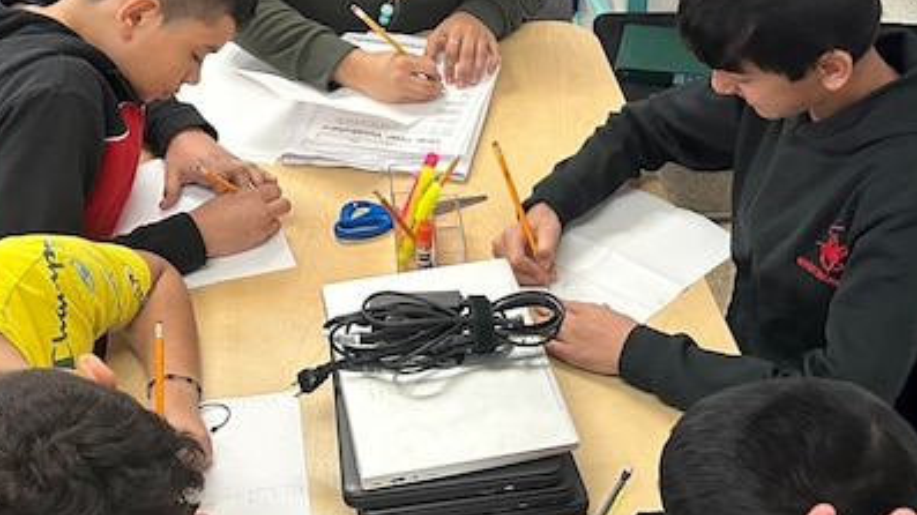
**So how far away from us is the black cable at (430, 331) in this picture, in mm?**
Looks like 1603 millimeters.

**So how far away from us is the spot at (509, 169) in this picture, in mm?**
Looks like 2053 millimeters.

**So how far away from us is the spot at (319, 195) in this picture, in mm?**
Looks like 2006 millimeters.

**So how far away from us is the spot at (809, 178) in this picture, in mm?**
Looks like 1792 millimeters.

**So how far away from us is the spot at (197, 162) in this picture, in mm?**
Looks like 2005 millimeters.

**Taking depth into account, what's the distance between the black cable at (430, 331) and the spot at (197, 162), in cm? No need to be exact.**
Close to 51 centimeters.

